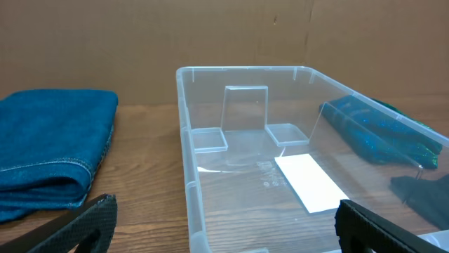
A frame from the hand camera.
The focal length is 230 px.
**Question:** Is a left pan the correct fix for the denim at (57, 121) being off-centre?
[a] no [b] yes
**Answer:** [b] yes

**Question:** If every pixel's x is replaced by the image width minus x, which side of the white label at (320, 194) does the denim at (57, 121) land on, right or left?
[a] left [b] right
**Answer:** [b] right

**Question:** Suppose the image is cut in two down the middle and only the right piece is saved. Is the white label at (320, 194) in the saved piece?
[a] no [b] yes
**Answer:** [b] yes

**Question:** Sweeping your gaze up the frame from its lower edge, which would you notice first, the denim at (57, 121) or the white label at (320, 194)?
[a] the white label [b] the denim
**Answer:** [a] the white label

